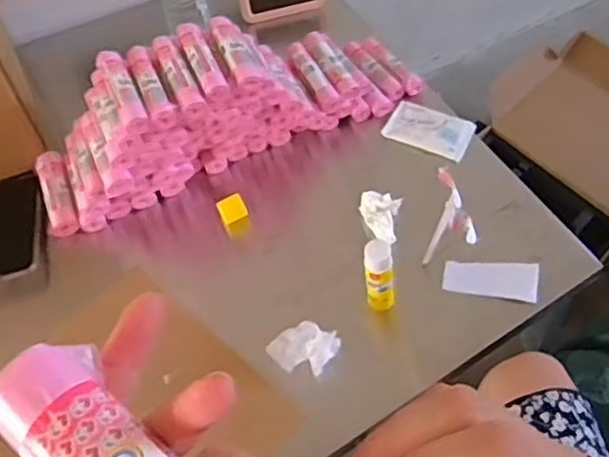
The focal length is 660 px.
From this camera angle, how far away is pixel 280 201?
3.406ft

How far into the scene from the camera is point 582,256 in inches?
31.97

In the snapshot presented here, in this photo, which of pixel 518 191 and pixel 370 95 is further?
pixel 370 95

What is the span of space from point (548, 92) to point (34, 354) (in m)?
1.46

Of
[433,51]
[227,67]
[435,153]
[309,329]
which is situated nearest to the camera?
[309,329]

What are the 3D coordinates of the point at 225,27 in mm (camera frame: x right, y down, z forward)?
(-97, -258, 849)

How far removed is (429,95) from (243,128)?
1.007 feet

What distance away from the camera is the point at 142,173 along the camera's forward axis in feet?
2.81

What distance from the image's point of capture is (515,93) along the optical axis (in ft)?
5.03

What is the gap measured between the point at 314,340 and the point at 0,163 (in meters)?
0.49

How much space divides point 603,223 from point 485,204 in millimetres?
650

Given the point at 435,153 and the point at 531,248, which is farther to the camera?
the point at 435,153

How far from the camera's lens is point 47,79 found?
4.378 feet

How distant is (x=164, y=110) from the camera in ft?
2.58

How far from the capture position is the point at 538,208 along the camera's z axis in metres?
0.85

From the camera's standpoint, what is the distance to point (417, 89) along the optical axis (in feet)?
3.25

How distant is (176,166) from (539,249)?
475 millimetres

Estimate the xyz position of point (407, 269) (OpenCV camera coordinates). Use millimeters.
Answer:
(131, 48, 828)

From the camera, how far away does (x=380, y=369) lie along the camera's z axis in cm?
79.4

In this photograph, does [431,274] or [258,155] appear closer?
[431,274]

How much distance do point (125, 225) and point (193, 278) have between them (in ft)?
0.42

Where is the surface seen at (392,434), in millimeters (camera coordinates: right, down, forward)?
(29, 62, 214)

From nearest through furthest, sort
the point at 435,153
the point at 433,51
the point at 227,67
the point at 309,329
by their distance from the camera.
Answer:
the point at 309,329, the point at 227,67, the point at 435,153, the point at 433,51
